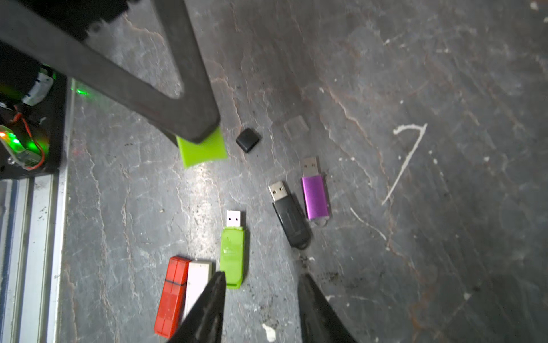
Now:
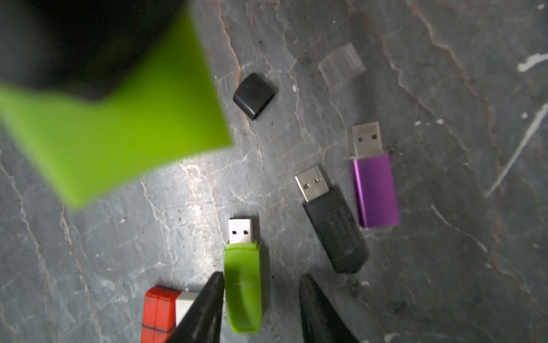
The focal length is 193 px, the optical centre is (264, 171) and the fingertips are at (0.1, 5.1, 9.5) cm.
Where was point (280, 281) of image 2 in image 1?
[257, 255]
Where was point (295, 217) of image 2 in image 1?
[268, 212]
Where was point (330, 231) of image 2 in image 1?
[287, 219]
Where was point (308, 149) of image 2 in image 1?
[278, 171]
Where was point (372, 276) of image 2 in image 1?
[315, 254]
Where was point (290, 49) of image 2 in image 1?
[269, 116]
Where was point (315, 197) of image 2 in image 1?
[279, 198]
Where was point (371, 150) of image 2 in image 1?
[311, 172]
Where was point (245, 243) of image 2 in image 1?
[236, 226]
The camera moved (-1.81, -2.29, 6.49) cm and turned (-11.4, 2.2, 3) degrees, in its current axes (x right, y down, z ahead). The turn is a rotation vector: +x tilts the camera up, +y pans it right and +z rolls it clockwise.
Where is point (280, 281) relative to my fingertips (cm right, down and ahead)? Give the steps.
In image 1: (257, 255)
Lens distortion: small
With the camera's turn undone = (257, 255) rotated by (11.4, -2.2, -3) degrees = (253, 213)
Parallax in y = 213 - 281 = -68 px
Pixels from centre = 213 - 171 = 42 px
Depth = (focal length * move down - pixels from centre * move ahead) / parallax = (193 * (-2.29) - 42 * 6.49) / (-68) = (-441.97 - 272.58) / (-68) = -714.55 / (-68) = 10.5 cm
Right of the camera ~ 0.9 cm
Down from the camera ~ 5.6 cm
Offset = (right, down, depth) - fingertips = (0.9, 5.6, 10.5) - (0.1, 5.1, 9.5) = (0.8, 0.5, 1.0) cm
Between the fingers? maybe
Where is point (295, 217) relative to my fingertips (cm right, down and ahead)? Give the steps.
In image 1: (268, 212)
Lens distortion: small
With the camera's turn undone = (268, 212) rotated by (11.4, -2.2, -3) degrees = (262, 173)
Parallax in y = 173 - 217 = -44 px
Pixels from centre = 173 - 171 = 2 px
Depth = (focal length * move down - pixels from centre * move ahead) / parallax = (193 * (-2.29) - 2 * 6.49) / (-44) = (-441.97 - 12.98) / (-44) = -454.95 / (-44) = 10.3 cm
Right of the camera ~ 1.7 cm
Down from the camera ~ 2.3 cm
Offset = (right, down, depth) - fingertips = (1.7, 2.3, 10.3) - (0.1, 5.1, 9.5) = (1.6, -2.8, 0.8) cm
Between the fingers? no
